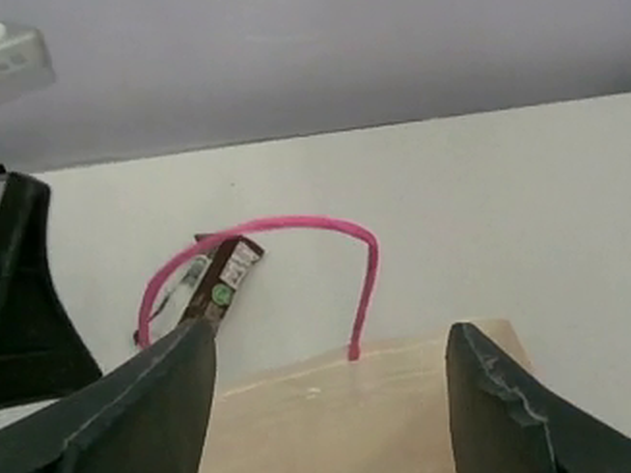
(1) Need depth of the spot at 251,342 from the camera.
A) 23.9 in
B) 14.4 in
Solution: A) 23.9 in
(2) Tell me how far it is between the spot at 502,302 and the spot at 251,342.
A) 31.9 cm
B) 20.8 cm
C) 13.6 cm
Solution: B) 20.8 cm
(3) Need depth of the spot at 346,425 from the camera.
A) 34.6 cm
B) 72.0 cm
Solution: A) 34.6 cm
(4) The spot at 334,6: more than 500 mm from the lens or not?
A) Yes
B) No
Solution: A) Yes
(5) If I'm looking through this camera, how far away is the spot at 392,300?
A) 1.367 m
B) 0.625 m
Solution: B) 0.625 m
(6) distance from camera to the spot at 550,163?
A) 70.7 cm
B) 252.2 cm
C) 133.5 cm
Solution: A) 70.7 cm
